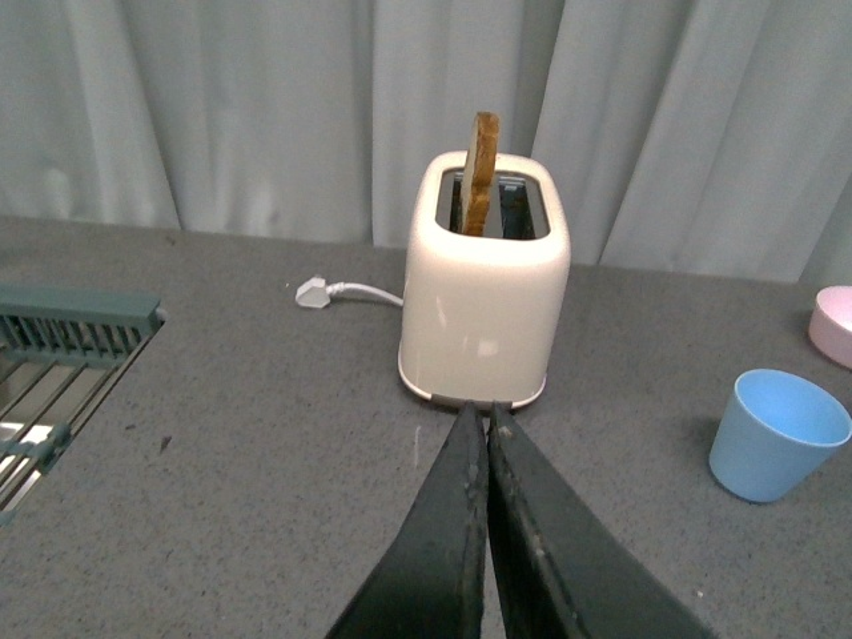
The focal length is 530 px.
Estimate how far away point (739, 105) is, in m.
0.587
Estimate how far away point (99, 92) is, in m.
0.641
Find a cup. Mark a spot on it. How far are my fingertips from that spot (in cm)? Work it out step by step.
Where the fingertips would meet: pixel (479, 424), depth ≈ 10.2 cm
Cup: pixel (774, 445), depth ≈ 37.4 cm
Ahead = object depth - fingertip depth = 37.4 - 10.2 = 27.2 cm
Right of the fingertips ≈ 23.7 cm
Down from the fingertips ≈ 6.5 cm
Total distance = √(ahead² + right² + down²) = √(27.2² + 23.7² + 6.5²) = 36.7 cm
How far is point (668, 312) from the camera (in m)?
0.638
